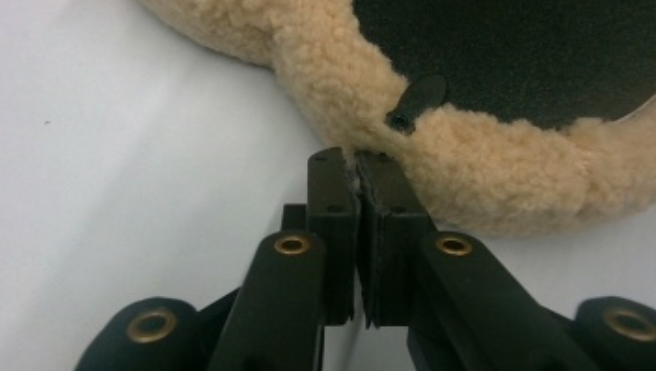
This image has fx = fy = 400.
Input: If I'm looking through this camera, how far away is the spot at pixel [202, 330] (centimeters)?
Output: It's about 6.3cm away.
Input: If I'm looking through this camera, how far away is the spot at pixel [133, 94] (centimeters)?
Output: It's about 14.7cm away.
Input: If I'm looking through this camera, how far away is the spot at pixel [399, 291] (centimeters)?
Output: It's about 8.5cm away.
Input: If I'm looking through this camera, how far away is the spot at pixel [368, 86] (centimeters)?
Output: It's about 11.3cm away.
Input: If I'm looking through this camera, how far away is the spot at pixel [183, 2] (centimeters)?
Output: It's about 13.4cm away.
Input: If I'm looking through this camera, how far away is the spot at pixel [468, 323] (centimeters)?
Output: It's about 5.8cm away.
